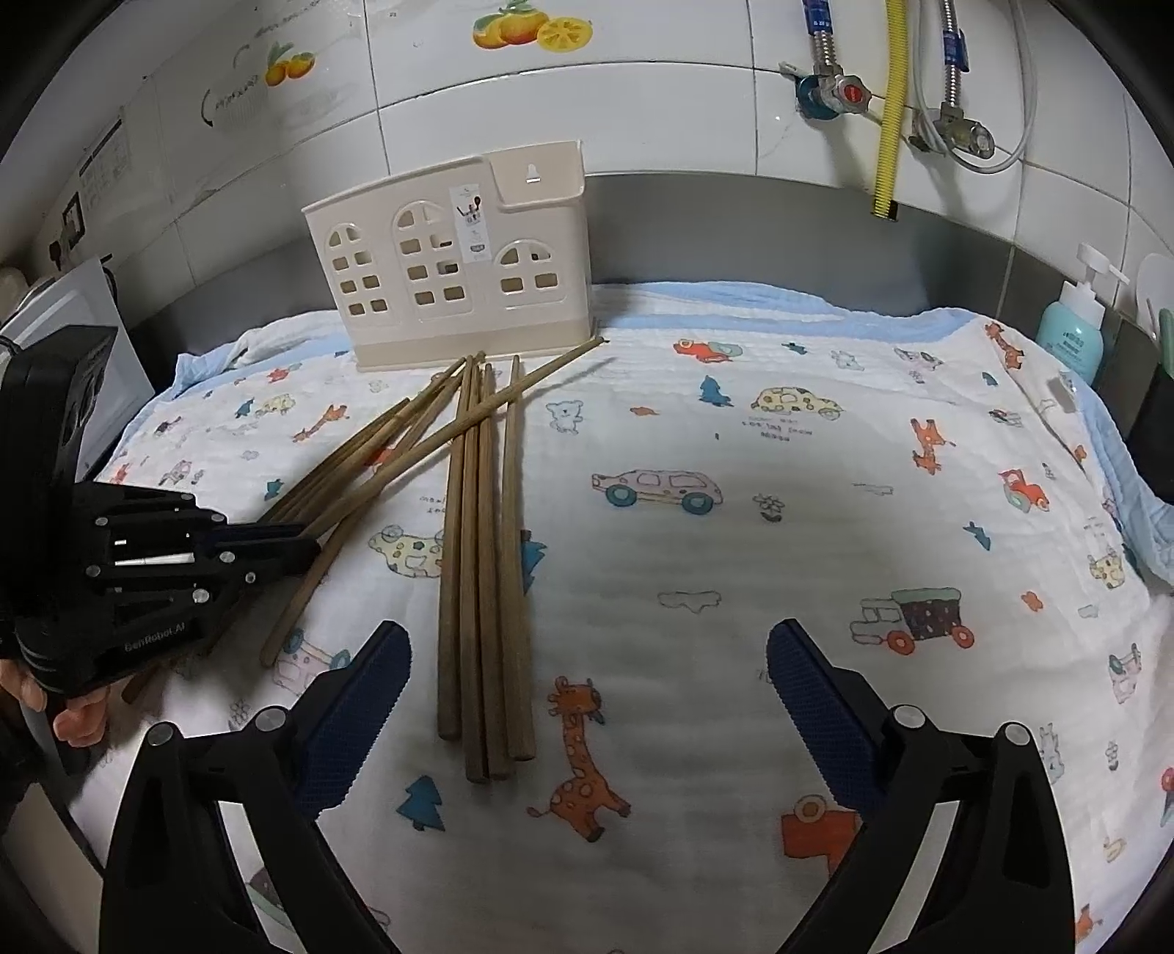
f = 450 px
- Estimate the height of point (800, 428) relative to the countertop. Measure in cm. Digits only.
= 0.0
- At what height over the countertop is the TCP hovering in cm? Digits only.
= 2.1
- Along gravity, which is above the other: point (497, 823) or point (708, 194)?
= point (708, 194)
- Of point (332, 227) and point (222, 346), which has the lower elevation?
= point (222, 346)
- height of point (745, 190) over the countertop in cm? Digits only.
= 9.8
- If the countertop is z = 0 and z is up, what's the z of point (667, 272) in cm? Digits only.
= 1.8
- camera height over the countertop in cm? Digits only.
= 13.9
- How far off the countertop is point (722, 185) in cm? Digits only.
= 10.0
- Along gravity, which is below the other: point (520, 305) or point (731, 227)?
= point (520, 305)
